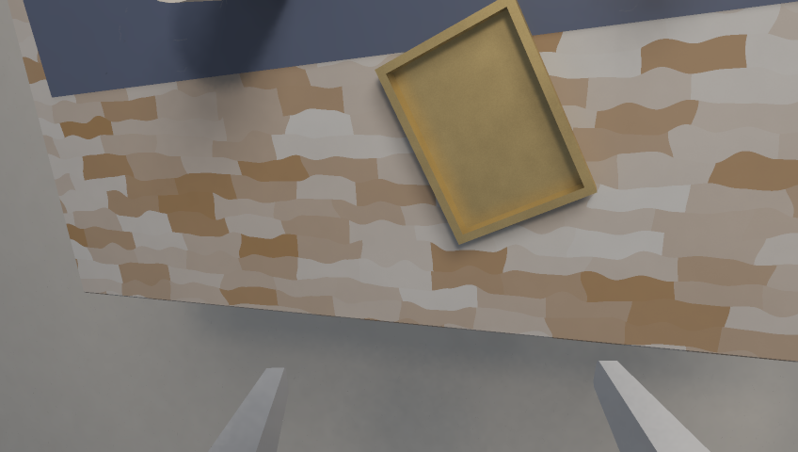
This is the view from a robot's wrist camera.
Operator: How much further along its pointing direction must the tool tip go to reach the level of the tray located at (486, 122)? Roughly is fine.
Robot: 24 cm.
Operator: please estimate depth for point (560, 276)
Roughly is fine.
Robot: I'd say 36 cm.
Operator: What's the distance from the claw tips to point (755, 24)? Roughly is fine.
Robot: 28 cm in a straight line.
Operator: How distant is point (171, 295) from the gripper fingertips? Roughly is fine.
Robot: I estimate 41 cm.
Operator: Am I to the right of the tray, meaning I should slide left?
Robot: no
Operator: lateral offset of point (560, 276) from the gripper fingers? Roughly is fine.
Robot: Looks like 10 cm to the right.
